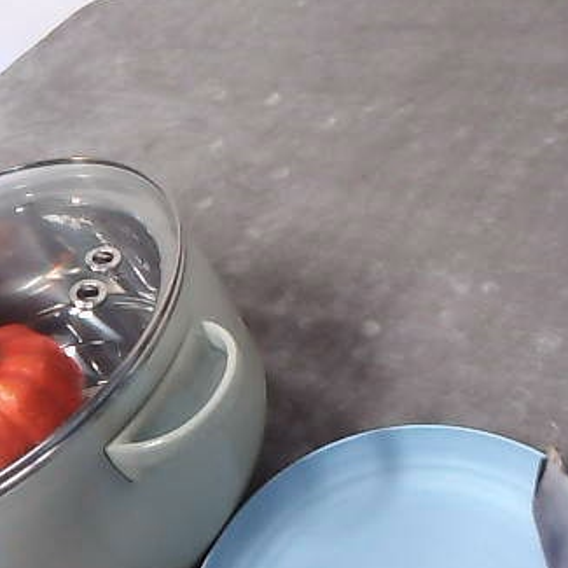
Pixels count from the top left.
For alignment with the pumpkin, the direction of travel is left.
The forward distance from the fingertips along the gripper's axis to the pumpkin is 23.3cm.
